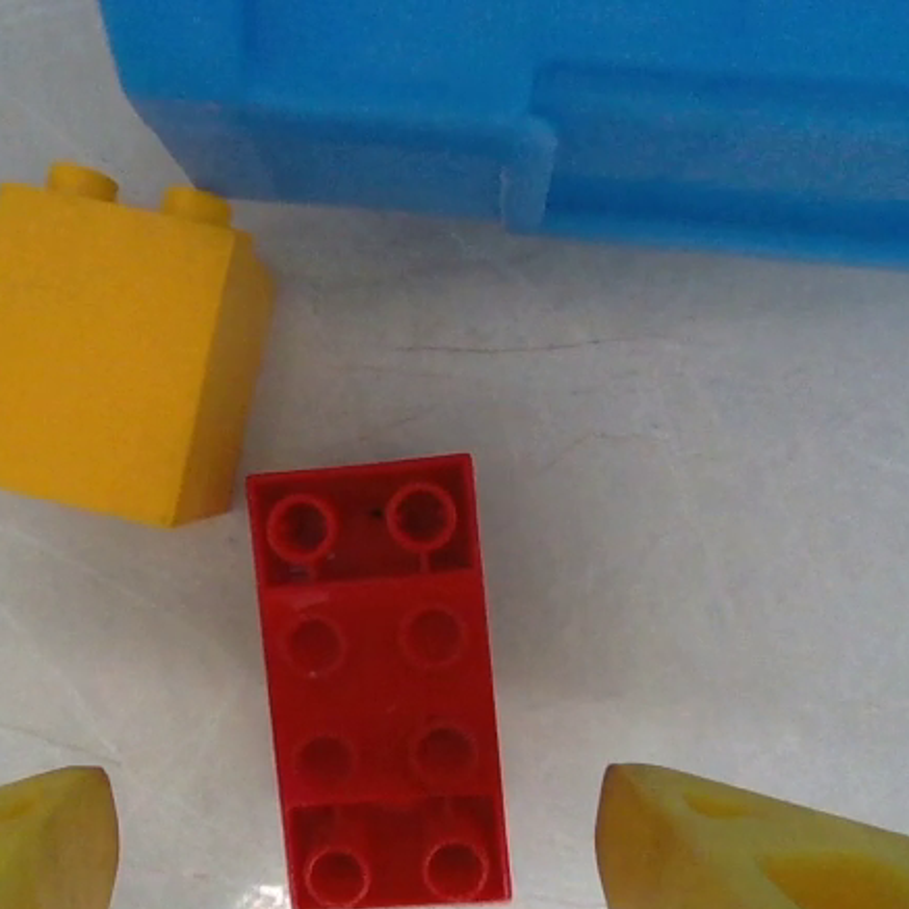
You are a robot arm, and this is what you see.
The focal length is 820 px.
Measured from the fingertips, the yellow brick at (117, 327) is 2.5 inches away.
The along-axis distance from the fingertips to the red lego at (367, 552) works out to 1.2 inches.
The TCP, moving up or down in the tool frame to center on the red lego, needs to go 0.7 inches up.
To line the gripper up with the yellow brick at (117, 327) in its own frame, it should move 1.2 inches left and 1.9 inches up.
